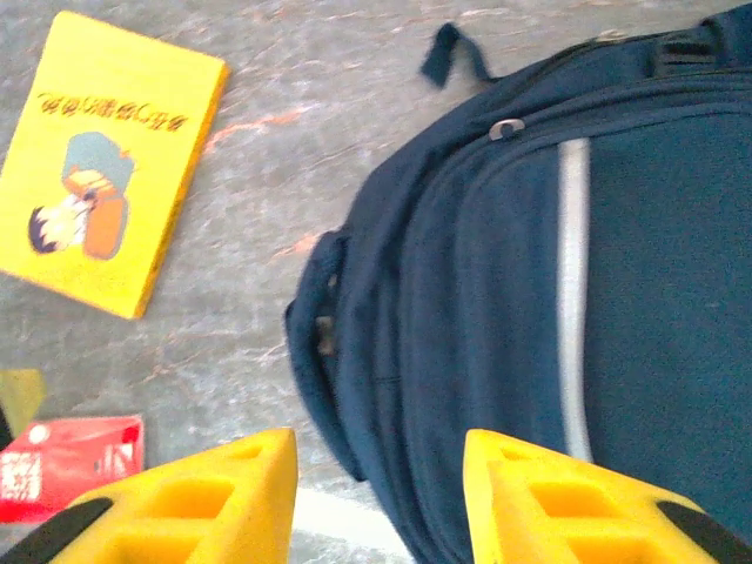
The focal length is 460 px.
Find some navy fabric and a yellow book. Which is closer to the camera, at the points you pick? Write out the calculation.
Navy fabric: at (431, 282), depth ≈ 22.9 cm
Yellow book: at (119, 112), depth ≈ 35.8 cm
Comparison: 22.9 < 35.8
Closer to the camera: navy fabric
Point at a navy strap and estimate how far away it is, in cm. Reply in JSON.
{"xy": [437, 65], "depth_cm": 34.0}
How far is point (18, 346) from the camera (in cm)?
37.4
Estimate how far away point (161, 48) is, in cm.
35.8
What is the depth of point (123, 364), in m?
0.359
